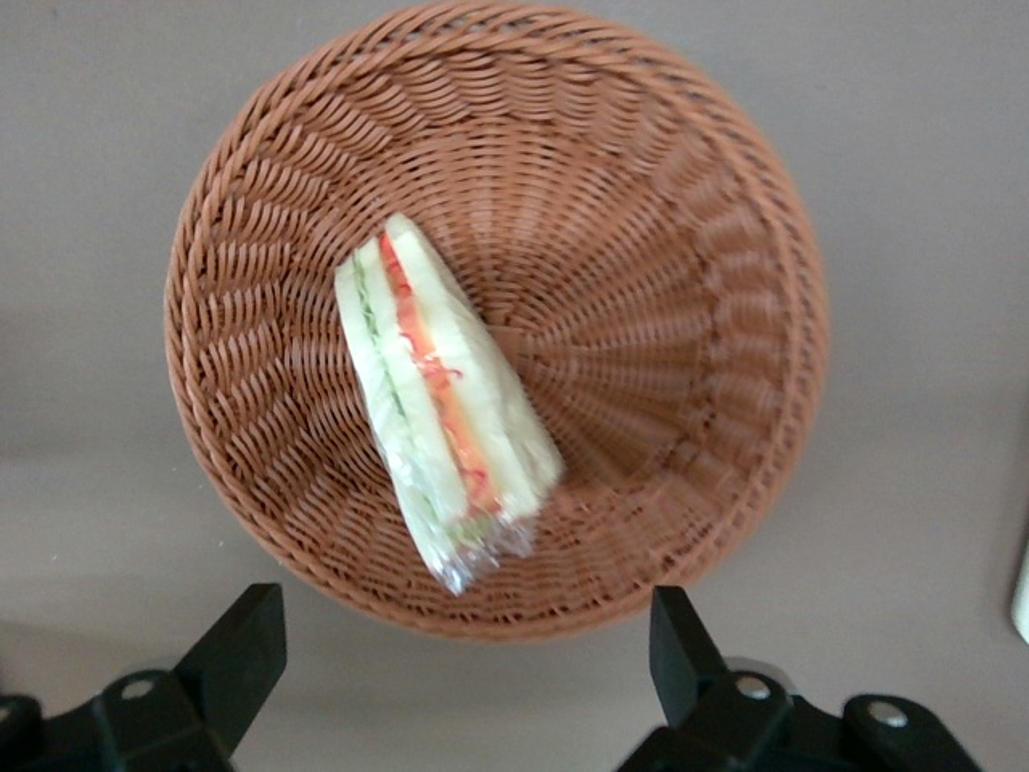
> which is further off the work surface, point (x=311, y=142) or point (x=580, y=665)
point (x=311, y=142)
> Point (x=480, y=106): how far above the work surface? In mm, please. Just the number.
17
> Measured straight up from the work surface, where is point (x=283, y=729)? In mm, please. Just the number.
0
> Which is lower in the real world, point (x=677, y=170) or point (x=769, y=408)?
point (x=677, y=170)
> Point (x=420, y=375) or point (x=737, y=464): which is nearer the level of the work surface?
point (x=737, y=464)
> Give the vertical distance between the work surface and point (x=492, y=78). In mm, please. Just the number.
34
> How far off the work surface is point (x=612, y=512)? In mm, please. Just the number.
16
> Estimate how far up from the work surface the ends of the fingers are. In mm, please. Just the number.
182
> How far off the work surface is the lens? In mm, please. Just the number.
319
